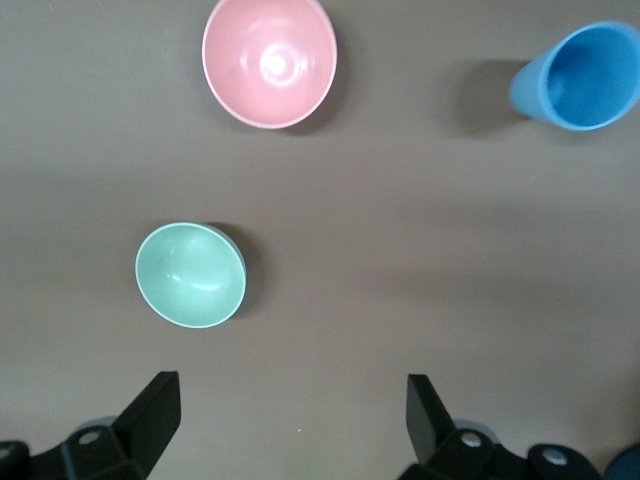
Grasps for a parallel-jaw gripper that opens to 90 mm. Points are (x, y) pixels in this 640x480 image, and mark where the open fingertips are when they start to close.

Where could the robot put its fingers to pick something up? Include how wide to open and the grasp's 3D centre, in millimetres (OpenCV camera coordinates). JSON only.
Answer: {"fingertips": [[203, 264], [245, 221]], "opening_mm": 82, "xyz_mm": [-123, 3, 483]}

